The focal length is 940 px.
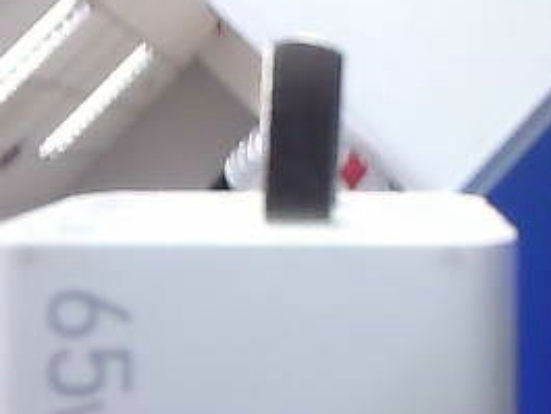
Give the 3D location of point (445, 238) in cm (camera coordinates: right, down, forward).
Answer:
(1.4, 0.3, 7.9)

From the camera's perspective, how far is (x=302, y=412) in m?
0.080

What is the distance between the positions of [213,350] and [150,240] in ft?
0.034

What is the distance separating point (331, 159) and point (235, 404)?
0.075 feet

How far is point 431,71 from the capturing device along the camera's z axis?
238.9 centimetres

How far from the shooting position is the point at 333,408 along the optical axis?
3.16 inches

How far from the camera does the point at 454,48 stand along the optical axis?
2379 millimetres

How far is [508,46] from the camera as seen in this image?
7.780 feet

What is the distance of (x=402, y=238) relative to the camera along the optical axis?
0.258 feet

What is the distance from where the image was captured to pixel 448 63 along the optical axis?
2384 millimetres

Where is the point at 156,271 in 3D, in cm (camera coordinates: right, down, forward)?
(-0.9, 0.5, 7.9)

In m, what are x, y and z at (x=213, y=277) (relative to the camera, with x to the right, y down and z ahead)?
(-0.005, 0.006, 0.079)

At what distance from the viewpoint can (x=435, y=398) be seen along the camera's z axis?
80 millimetres

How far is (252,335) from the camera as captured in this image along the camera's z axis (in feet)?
0.261
